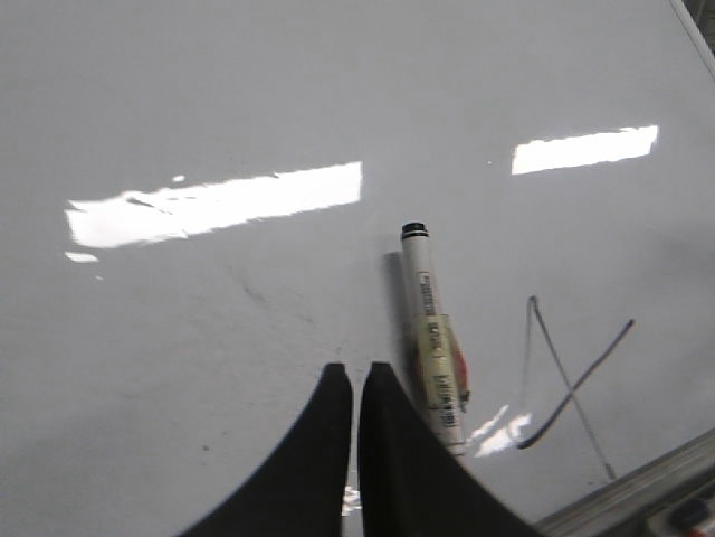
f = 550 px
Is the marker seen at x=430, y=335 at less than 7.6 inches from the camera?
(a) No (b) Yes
a
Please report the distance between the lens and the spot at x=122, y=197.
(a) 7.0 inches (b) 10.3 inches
b
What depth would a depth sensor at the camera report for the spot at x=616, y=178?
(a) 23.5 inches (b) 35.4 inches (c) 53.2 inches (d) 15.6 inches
d
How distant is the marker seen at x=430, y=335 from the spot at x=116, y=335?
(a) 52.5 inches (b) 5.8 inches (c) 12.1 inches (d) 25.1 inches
b
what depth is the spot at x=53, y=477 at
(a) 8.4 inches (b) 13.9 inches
a
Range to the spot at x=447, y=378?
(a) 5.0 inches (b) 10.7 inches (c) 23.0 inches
b
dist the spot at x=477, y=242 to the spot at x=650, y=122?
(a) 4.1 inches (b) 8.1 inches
b
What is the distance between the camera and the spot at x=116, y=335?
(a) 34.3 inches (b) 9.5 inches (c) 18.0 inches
b
